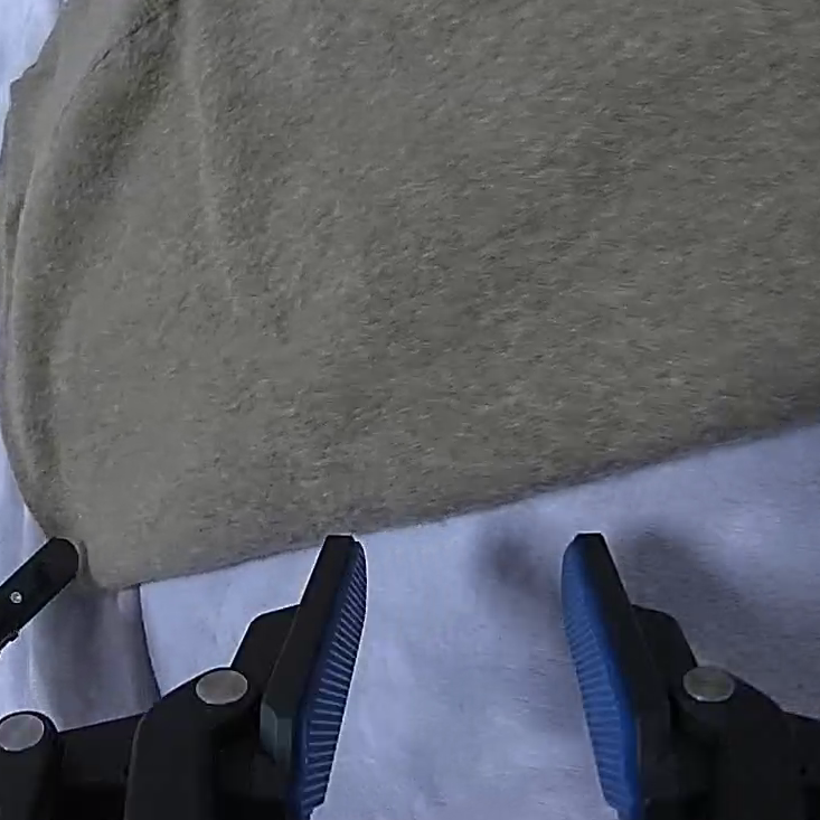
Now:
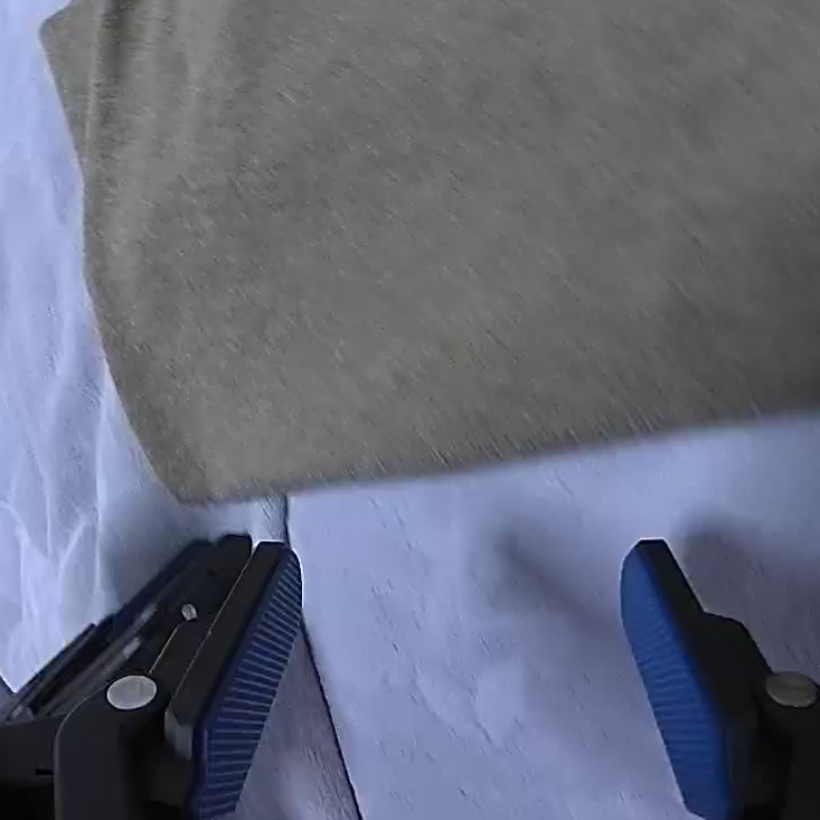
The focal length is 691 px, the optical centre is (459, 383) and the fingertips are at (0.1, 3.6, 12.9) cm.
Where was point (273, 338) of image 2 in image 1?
[108, 472]
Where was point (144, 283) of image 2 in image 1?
[32, 434]
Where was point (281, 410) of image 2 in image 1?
[116, 523]
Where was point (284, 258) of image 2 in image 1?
[105, 416]
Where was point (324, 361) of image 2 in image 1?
[132, 489]
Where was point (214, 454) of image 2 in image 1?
[90, 558]
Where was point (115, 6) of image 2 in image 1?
[11, 214]
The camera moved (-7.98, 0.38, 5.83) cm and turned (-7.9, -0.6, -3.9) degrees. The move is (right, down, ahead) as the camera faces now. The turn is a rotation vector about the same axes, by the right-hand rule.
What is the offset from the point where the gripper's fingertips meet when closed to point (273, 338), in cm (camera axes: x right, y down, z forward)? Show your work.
Match in image 1: (108, 472)
Lens distortion: too large to triangulate
Estimated depth ≈ 17.2 cm
Right of the camera = (x - centre x) * depth / focal length = (273 - 459) * 17.2 / 691 = -4.6 cm
Down from the camera = (y - centre y) * depth / focal length = (338 - 383) * 17.2 / 691 = -1.1 cm
Offset = (right, down, depth) - fingertips = (-4.6, -1.1, 17.2) - (0.1, 3.6, 12.9) = (-4.7, -4.7, 4.3) cm
If I closed now, would that point be between the fingertips? no
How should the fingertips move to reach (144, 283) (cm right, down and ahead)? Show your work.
Match in image 1: (32, 434)
Lens distortion: too large to triangulate
Estimated depth ≈ 19.9 cm
Right of the camera ≈ -9.8 cm
Down from the camera ≈ -3.1 cm
Offset = (right, down, depth) - fingertips = (-9.8, -3.1, 19.9) - (0.1, 3.6, 12.9) = (-9.9, -6.7, 7.0) cm
If I closed now, would that point be between the fingertips? no
